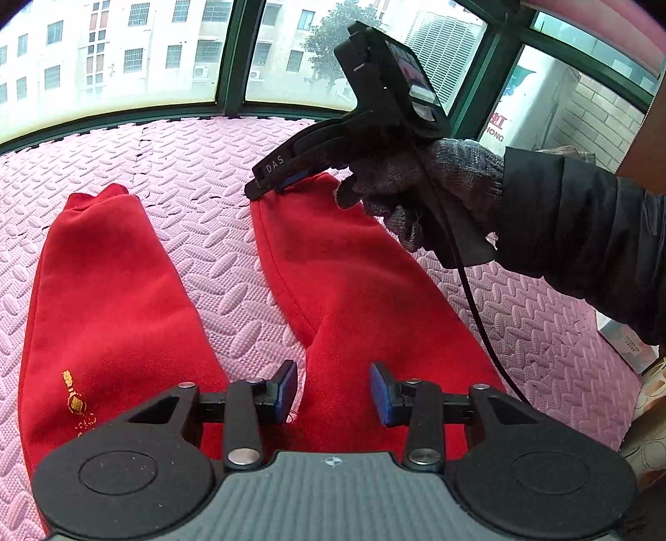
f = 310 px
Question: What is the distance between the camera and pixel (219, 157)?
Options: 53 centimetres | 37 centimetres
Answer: 37 centimetres

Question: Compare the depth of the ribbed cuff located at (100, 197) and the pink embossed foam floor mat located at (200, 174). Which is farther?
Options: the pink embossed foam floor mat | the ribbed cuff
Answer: the pink embossed foam floor mat

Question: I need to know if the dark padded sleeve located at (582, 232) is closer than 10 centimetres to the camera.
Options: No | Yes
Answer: No

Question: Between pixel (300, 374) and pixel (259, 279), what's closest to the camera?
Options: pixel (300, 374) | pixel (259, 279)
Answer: pixel (300, 374)

